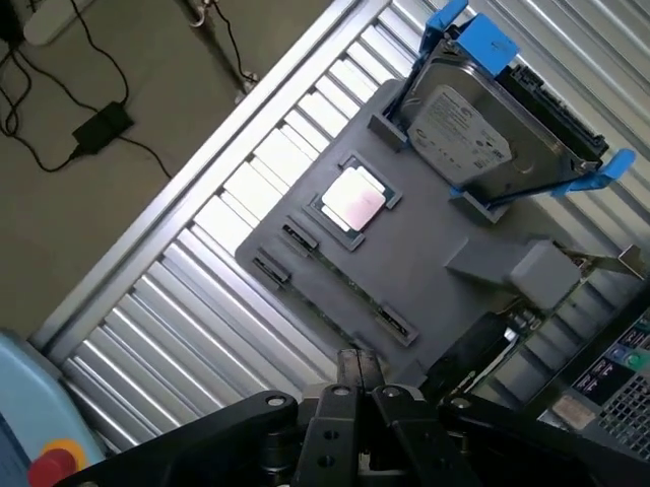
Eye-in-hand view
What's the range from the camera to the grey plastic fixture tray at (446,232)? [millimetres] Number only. 342
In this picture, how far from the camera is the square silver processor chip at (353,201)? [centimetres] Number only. 32.9
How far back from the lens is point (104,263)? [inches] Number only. 13.8
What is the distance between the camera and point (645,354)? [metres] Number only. 0.300
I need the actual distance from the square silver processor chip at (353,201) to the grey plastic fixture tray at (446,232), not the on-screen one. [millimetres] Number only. 85
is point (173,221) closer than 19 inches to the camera Yes
